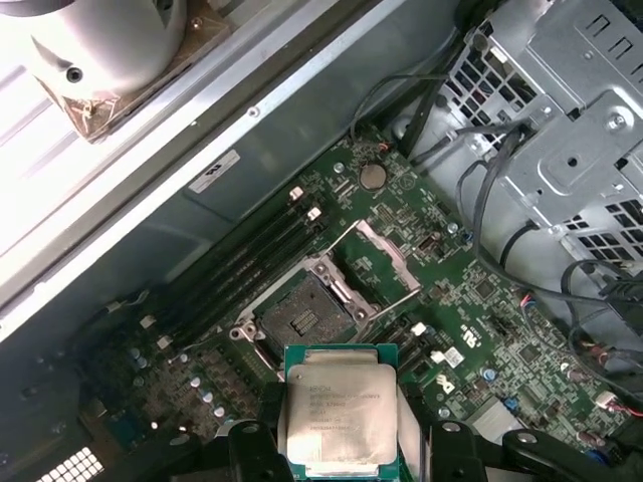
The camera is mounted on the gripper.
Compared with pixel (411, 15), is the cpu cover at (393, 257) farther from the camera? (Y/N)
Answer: Y
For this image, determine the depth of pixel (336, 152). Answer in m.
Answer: approx. 0.318 metres
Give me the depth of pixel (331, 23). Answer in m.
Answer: approx. 0.168 metres
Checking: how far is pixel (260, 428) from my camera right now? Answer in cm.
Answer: approx. 10.8 centimetres
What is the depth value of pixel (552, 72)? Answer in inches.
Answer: approx. 9.3 inches
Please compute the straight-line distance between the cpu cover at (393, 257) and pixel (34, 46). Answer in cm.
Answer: approx. 30.8 centimetres
